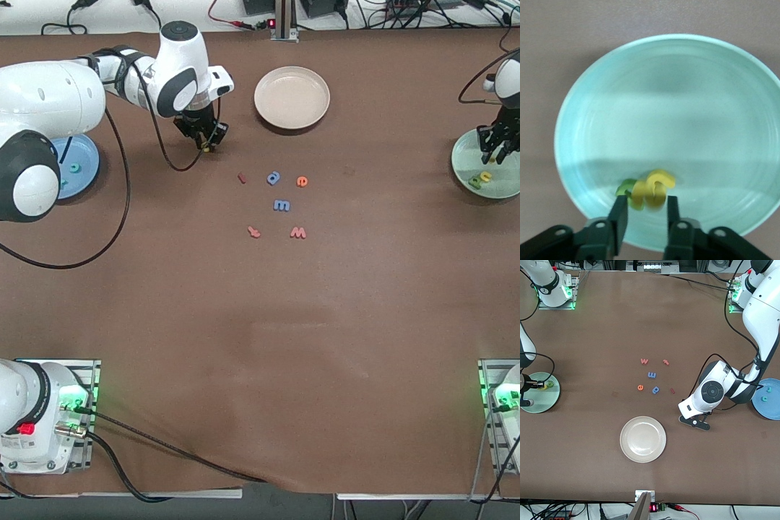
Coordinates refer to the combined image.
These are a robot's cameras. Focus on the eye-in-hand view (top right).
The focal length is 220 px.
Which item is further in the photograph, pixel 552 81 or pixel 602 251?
pixel 552 81

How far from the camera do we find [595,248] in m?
0.092

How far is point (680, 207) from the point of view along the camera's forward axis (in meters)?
0.218

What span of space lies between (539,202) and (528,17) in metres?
0.179

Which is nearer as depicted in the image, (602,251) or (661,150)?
(602,251)

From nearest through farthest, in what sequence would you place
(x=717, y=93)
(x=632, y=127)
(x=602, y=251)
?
(x=602, y=251) → (x=717, y=93) → (x=632, y=127)

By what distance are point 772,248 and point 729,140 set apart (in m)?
0.144

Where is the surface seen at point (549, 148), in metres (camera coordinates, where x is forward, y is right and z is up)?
(0.213, -0.095, -0.018)

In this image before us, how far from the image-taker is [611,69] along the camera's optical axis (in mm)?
165

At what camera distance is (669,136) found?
19.3 cm

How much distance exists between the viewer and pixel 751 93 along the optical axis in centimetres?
16.3

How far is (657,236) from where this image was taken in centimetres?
22.1

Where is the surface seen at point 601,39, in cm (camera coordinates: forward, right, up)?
(17.2, -3.7, 7.0)

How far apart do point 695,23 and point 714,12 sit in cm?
1.6

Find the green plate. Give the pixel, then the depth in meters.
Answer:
(679, 106), 0.181 meters

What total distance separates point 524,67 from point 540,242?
14.3cm

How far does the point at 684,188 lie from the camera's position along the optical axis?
0.210 m

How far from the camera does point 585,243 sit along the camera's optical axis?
102 millimetres
